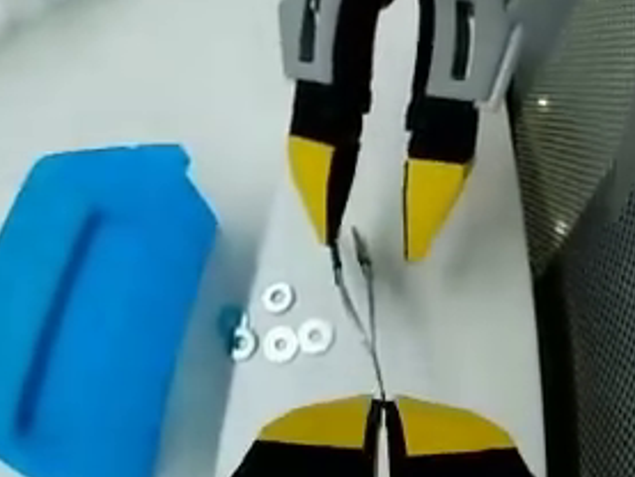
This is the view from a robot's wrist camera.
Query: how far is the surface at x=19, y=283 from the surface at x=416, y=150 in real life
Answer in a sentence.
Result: The direct distance between the surface at x=416, y=150 and the surface at x=19, y=283 works out to 233 millimetres.
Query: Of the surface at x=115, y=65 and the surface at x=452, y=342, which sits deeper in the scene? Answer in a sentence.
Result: Between the surface at x=452, y=342 and the surface at x=115, y=65, the one that lies farther from the camera is the surface at x=115, y=65.
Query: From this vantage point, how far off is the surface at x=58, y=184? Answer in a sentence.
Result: From the viewpoint of this photo, the surface at x=58, y=184 is 271 millimetres away.
